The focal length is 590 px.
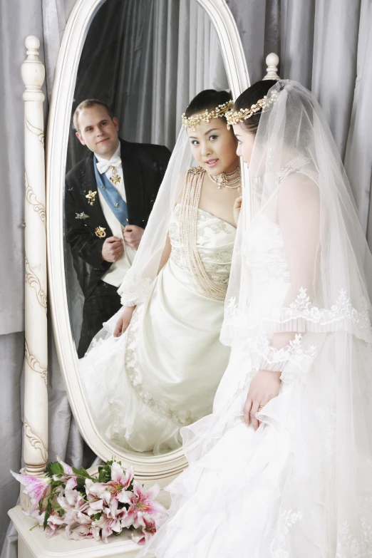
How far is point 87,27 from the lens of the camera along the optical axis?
1582mm

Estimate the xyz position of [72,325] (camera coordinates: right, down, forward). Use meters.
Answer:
(-0.32, 0.13, 1.65)

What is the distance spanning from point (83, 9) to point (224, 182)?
609 mm

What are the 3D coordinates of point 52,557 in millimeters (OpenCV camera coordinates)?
(-334, 697, 1469)

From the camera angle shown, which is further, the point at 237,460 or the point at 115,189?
the point at 115,189

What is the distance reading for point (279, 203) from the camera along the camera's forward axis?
4.58ft

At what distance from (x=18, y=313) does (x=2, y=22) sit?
0.78m

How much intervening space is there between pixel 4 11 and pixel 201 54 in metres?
0.55

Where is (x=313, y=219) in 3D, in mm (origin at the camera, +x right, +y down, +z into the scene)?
(294, -137, 1355)

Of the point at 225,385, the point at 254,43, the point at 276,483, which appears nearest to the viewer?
the point at 276,483

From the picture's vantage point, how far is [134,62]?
1609mm

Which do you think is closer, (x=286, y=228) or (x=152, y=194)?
(x=286, y=228)

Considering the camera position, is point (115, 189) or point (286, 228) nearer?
point (286, 228)

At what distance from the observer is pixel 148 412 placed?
1.75 m

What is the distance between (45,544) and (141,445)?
392mm

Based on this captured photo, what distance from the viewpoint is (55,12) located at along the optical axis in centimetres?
159

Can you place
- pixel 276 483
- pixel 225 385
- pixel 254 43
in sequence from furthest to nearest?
pixel 254 43
pixel 225 385
pixel 276 483

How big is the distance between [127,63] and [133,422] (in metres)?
1.02

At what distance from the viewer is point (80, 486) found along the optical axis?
5.23 feet

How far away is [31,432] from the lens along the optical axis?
1.64 metres

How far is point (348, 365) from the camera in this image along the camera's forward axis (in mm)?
1304

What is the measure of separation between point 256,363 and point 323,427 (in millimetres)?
203

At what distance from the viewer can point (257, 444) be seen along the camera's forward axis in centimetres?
131
